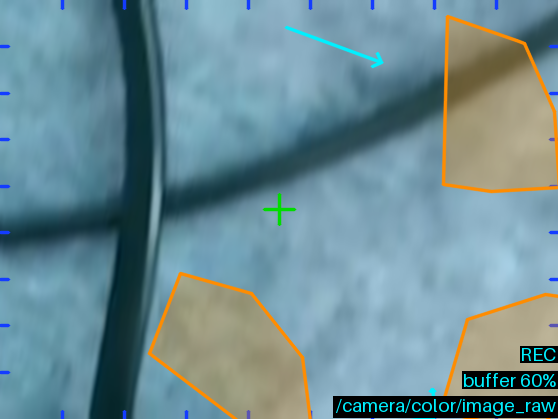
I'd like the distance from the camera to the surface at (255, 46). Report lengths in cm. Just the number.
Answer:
11.0
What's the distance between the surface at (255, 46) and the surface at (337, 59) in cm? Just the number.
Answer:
0.9
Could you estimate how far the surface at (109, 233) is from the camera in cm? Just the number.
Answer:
11.1
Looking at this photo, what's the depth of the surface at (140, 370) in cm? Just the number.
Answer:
10.9
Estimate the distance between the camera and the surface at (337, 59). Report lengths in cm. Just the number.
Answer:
11.1
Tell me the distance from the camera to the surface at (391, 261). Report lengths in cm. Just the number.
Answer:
11.5
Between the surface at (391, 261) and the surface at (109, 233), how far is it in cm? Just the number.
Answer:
3.3
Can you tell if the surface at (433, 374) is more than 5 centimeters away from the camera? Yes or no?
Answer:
Yes
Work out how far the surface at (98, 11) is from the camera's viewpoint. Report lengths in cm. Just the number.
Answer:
10.7
